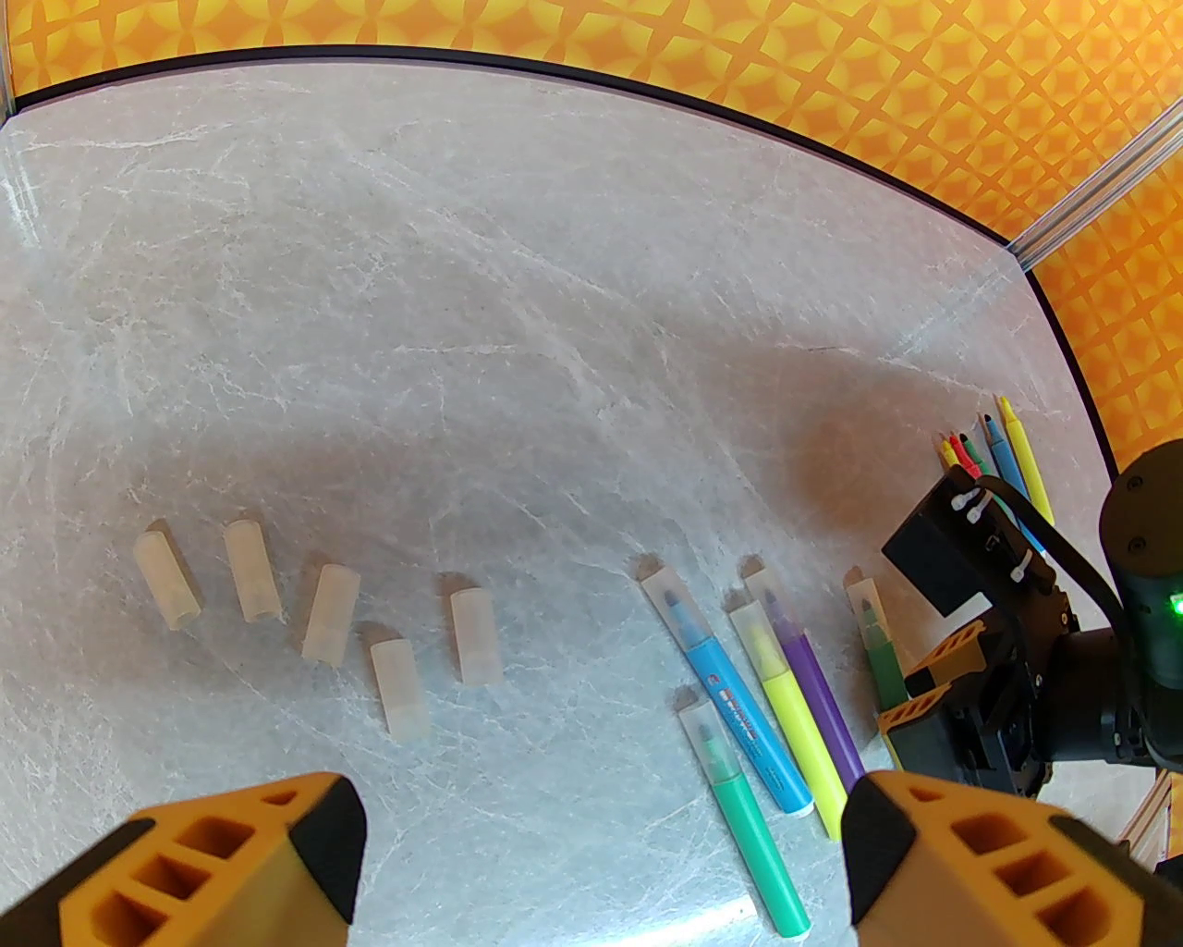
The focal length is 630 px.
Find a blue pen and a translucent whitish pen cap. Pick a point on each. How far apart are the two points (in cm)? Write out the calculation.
Blue pen: at (708, 658), depth ≈ 25.1 cm
Translucent whitish pen cap: at (663, 586), depth ≈ 26.1 cm
Difference in the image plane ≈ 3.5 cm
Depth difference = 26.1 - 25.1 = 1.0 cm
Straight-line distance = sqrt(difference in the image plane^2 + depth difference^2) = sqrt(3.5^2 + 1.0^2) = 3.6 cm
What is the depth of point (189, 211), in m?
0.25
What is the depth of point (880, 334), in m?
0.40
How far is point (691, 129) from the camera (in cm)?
41.5
